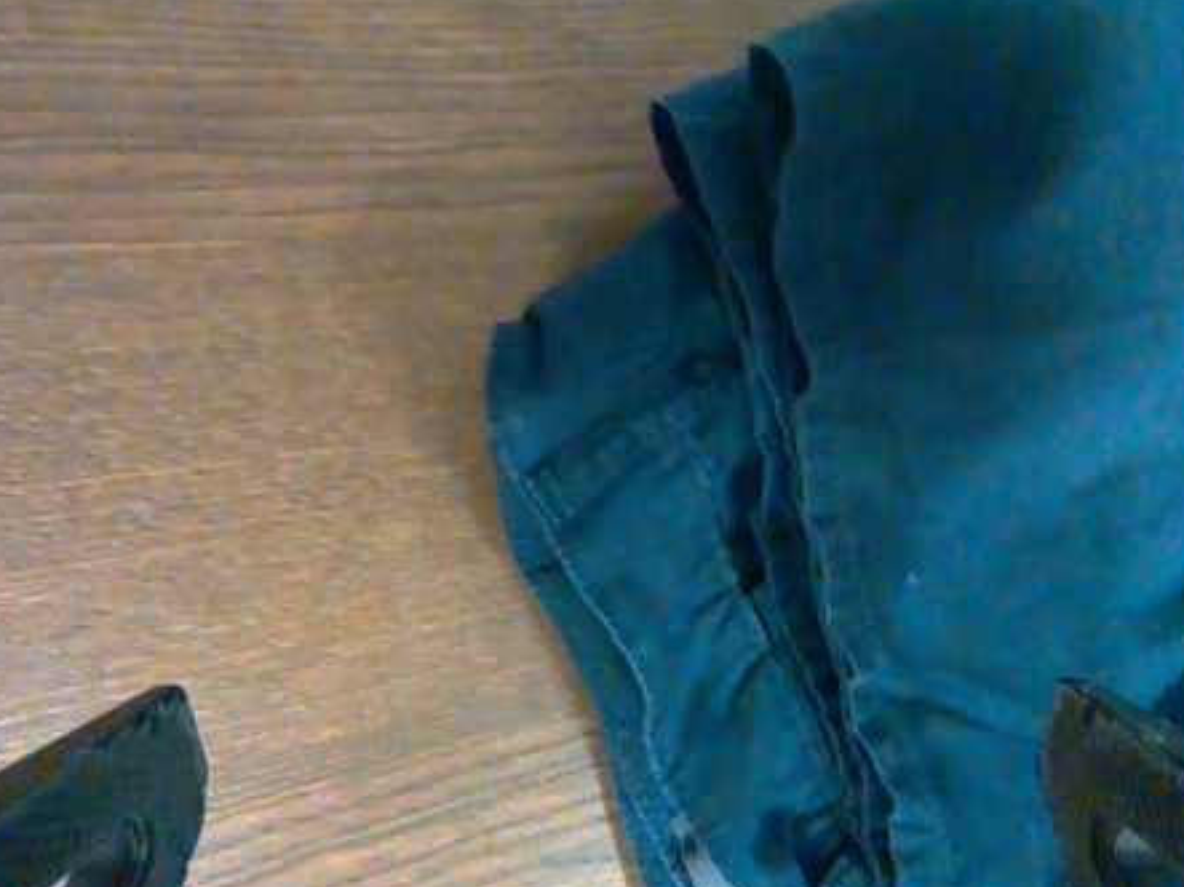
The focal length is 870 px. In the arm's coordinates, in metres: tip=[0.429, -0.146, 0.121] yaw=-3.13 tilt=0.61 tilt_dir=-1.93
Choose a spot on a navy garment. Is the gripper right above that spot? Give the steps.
Navy garment: pixel (936, 434)
Where the gripper would land: (498, 606)
Error right in the picture ≈ 0.104 m
Error up in the picture ≈ 0.045 m
Picture right, in the arm's axes = (cos(yaw), sin(yaw)) = (cos(-3.13), sin(-3.13)) = (-1.000, -0.012)
Picture up, in the arm's axes = (-sin(yaw), cos(yaw)) = (0.012, -1.000)
Move = error right * picture right + error up * picture up = 0.104 * (-1.000, -0.012) + 0.045 * (0.012, -1.000) = (-0.103, -0.046) m
Target = tip + move = (0.429, -0.146) + (-0.103, -0.046) = (0.326, -0.192) m
Distance to move = sqrt((-0.103)^2 + (-0.046)^2) = 0.113 m
Lined up (within 0.02 m)? 0.113 >= 0.02, so no
